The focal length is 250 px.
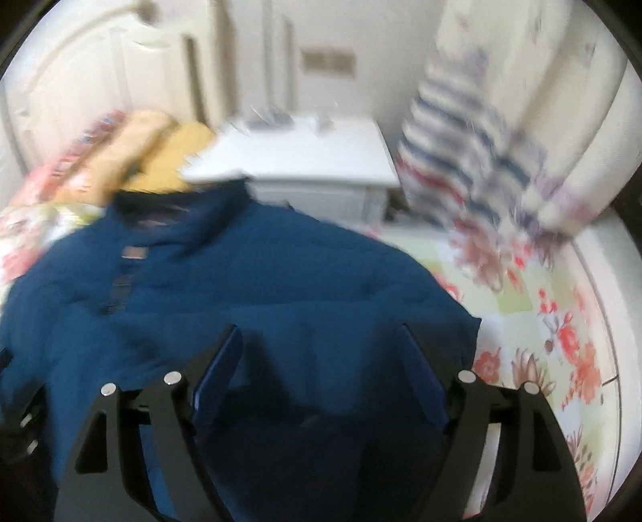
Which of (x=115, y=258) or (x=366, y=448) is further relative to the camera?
(x=115, y=258)

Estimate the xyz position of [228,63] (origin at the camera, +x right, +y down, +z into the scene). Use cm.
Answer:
(-31.3, -68.2, 59.5)

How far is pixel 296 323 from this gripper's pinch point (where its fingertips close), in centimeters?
1.7

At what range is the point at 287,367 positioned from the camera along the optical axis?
0.12 meters

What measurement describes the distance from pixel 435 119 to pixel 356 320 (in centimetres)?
56.4

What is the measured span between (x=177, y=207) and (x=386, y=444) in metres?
0.27

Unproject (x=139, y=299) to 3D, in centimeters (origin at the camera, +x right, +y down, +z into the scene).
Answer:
(-14.3, 2.8, 15.6)

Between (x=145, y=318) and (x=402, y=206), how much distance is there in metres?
0.66

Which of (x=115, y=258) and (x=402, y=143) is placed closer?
(x=115, y=258)

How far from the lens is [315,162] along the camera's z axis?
56.2 centimetres

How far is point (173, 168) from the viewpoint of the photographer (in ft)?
1.89

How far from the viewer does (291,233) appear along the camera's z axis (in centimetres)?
19.6

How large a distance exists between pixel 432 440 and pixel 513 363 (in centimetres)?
12.4

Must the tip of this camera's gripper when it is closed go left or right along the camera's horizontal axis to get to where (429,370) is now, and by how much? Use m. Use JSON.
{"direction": "right", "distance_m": 0.038}

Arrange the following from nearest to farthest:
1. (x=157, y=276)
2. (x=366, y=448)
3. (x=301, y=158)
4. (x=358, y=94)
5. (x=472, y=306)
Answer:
1. (x=366, y=448)
2. (x=157, y=276)
3. (x=472, y=306)
4. (x=301, y=158)
5. (x=358, y=94)

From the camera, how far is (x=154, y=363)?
0.380 feet

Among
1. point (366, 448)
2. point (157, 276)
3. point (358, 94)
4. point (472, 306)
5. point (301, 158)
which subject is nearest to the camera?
point (366, 448)

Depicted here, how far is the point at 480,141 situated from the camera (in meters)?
0.43

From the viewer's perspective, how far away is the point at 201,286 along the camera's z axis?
0.17 meters

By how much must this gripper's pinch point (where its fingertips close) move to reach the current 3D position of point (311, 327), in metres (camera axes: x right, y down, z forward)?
(-0.006, -0.001, 0.006)

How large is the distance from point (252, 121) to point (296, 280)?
739 mm

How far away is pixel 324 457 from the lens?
9.6cm

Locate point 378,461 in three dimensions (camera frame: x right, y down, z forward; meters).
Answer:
(0.030, 0.102, 0.096)

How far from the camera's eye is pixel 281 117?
708 mm

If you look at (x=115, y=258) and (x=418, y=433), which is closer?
(x=418, y=433)

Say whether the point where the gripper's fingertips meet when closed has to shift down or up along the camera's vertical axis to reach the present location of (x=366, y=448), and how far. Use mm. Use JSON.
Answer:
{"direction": "down", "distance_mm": 58}

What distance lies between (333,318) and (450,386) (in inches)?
3.24
